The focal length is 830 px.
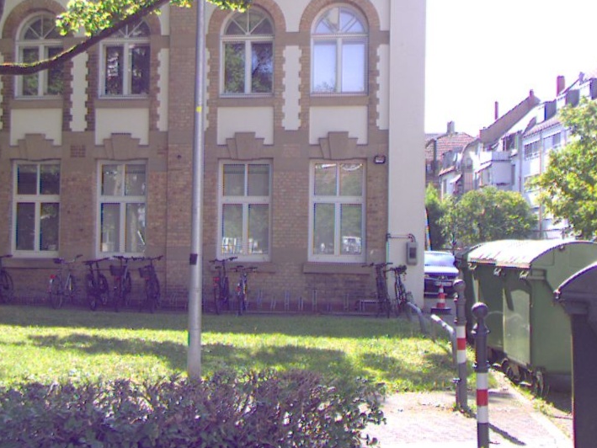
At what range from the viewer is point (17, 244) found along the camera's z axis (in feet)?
63.3

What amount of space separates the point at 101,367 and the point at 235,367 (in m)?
1.28

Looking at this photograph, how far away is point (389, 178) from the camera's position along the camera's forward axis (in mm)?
18636

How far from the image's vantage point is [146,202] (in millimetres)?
18955

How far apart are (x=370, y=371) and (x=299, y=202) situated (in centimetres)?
1088

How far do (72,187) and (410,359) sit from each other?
12.1 metres

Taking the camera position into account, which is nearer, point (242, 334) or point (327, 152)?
point (242, 334)

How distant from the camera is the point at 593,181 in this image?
1239 inches

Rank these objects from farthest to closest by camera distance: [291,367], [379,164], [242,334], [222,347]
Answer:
[379,164] > [242,334] > [222,347] > [291,367]

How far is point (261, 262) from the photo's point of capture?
738 inches

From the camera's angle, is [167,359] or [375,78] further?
[375,78]

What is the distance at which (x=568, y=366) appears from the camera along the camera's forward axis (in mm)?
4568

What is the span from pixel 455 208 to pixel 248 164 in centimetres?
6334

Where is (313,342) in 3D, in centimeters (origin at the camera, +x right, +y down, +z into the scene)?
(16, 137, 1005)

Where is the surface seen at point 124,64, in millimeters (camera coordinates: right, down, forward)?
(-4181, -3653, 19452)

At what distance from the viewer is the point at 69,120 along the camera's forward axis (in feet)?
62.6

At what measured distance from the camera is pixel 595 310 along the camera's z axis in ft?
14.6

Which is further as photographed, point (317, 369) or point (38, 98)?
point (38, 98)

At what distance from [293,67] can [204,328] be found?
9378mm

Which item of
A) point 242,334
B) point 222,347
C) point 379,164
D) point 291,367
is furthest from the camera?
point 379,164

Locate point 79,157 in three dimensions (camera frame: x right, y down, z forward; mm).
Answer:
(-5161, -1493, 19056)

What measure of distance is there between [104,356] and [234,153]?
434 inches

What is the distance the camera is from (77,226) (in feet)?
62.3
